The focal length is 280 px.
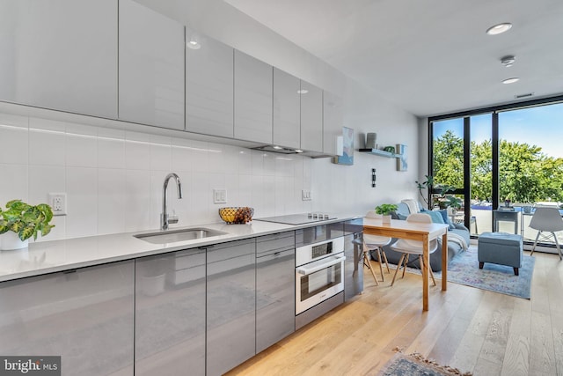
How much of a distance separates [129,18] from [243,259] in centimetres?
144

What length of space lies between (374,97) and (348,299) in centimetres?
318

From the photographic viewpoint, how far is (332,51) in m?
3.10

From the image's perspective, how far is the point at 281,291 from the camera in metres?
1.96

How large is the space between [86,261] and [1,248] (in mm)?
460

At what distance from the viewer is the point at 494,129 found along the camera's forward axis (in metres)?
5.30

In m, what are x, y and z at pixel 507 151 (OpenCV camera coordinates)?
(4.20, -0.67, 5.22)

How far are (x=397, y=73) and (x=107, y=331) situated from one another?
13.2 ft

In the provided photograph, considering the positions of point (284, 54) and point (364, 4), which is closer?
point (364, 4)

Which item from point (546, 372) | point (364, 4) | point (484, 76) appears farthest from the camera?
point (484, 76)

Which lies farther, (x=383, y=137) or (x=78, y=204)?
(x=383, y=137)

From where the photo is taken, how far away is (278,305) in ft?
6.35

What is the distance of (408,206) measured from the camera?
4.88 meters

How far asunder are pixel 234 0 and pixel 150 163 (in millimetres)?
1452

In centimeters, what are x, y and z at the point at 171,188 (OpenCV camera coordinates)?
(-76, 1, 195)

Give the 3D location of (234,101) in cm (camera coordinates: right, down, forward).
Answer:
(-33, -60, 196)

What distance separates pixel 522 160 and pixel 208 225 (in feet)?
19.2

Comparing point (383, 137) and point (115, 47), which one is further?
point (383, 137)

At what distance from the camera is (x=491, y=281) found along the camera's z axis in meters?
3.29

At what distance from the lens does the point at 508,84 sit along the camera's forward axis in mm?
4195

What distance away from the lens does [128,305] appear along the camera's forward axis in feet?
4.01

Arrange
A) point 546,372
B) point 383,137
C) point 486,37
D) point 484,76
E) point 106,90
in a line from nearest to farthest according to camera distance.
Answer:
1. point 106,90
2. point 546,372
3. point 486,37
4. point 484,76
5. point 383,137

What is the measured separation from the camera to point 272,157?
2.70m
